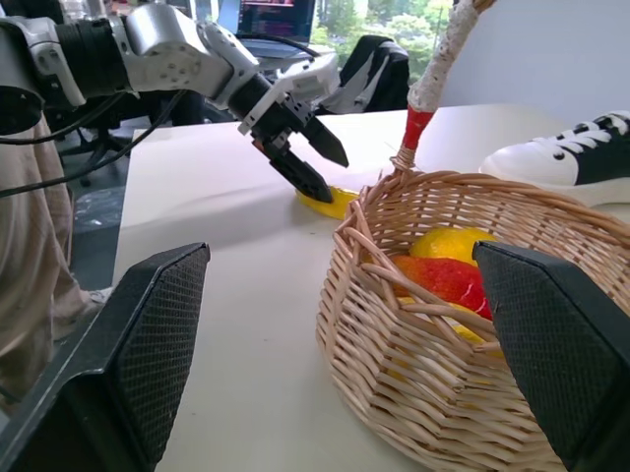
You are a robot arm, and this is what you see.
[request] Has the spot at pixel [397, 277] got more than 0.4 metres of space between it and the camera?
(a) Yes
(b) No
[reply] b
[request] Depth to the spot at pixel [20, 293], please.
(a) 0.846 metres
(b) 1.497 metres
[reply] a
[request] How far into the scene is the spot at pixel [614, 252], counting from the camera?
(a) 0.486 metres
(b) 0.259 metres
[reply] b
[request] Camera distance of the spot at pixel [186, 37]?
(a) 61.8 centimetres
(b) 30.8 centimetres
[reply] b
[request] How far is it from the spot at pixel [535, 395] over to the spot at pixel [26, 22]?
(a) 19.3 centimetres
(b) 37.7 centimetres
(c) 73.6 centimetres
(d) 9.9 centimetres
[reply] b
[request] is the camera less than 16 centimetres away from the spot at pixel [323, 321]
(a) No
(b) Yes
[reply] a
